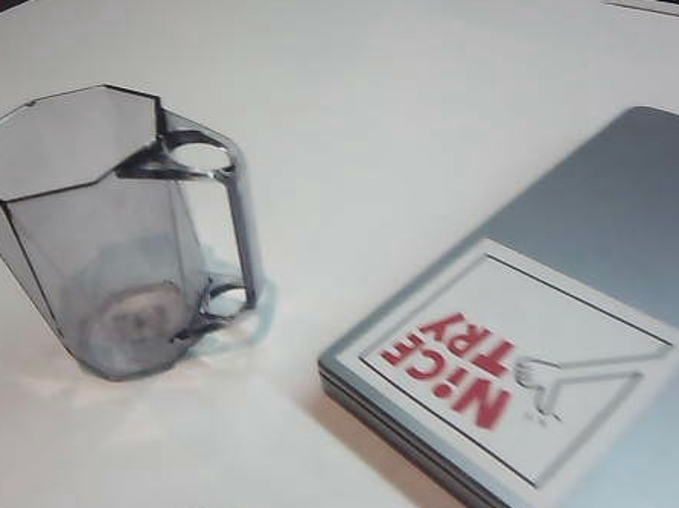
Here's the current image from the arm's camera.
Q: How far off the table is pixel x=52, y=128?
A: It's 9.1 cm up.
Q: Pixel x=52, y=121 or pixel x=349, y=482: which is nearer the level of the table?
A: Pixel x=349, y=482 is lower.
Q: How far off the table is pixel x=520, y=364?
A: Its height is 2.1 cm.
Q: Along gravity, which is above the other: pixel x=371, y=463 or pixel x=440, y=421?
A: It's pixel x=440, y=421.
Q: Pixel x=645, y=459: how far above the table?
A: It's 2.1 cm up.
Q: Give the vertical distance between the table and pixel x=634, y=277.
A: Its height is 2.2 cm.
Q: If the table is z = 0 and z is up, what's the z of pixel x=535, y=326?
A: Its height is 2.2 cm.
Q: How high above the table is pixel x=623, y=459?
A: Its height is 2.1 cm.
